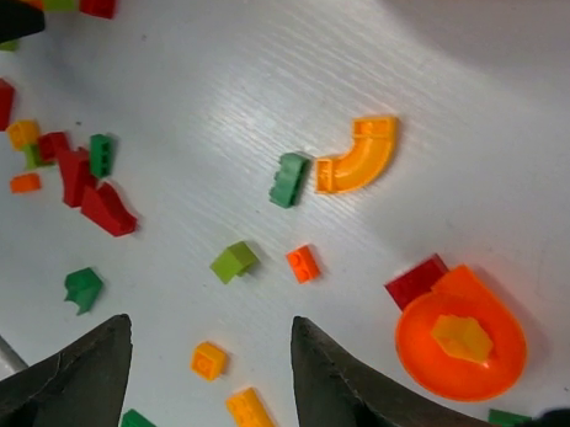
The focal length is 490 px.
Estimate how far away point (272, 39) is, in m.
0.215
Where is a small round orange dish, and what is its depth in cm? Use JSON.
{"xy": [448, 377], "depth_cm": 19.5}
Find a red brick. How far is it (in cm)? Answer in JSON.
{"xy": [415, 279], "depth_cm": 20.0}
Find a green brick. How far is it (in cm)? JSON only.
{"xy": [289, 179], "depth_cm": 22.2}
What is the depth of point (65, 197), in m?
0.296
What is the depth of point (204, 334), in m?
0.284
